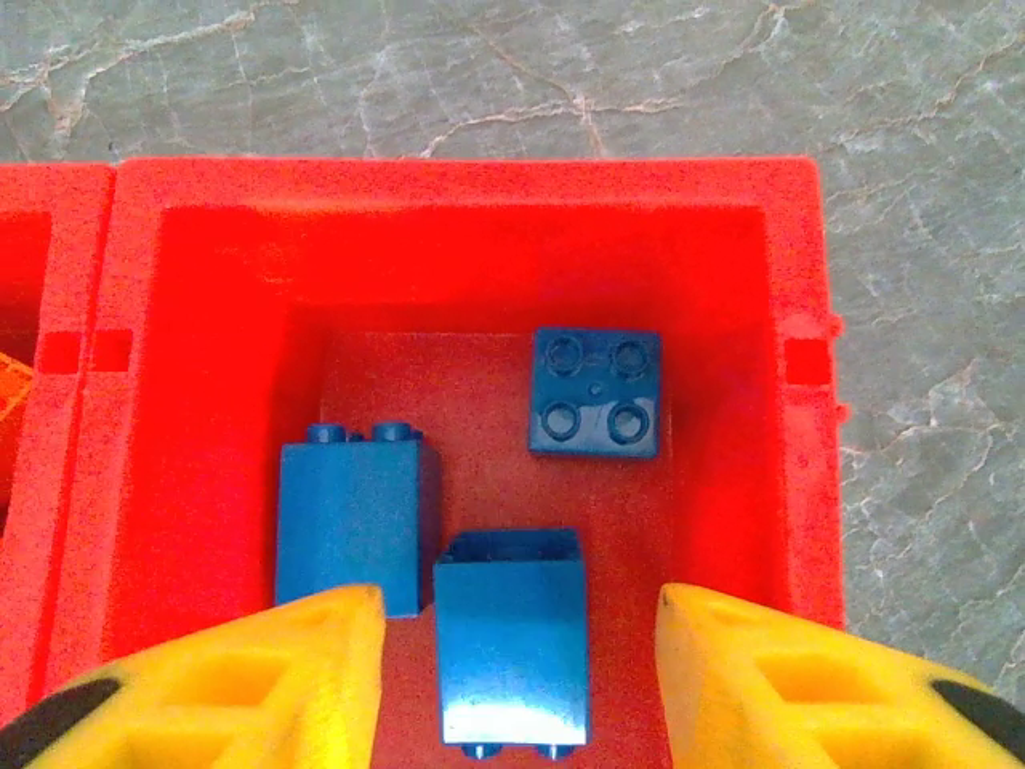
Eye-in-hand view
What width must the gripper clear to close on the blue lego seen at 596,377? [centimeters] Round it.
3 centimetres
Please compare the blue lego seen at 596,377 and the studded blue brick seen at 510,593 and say which is nearer to the camera.
A. the studded blue brick
B. the blue lego
A. the studded blue brick
How far apart are the blue lego seen at 596,377 and the studded blue brick seen at 510,593 in real space, point to point?
A. 6 centimetres
B. 4 centimetres
C. 8 centimetres
A. 6 centimetres
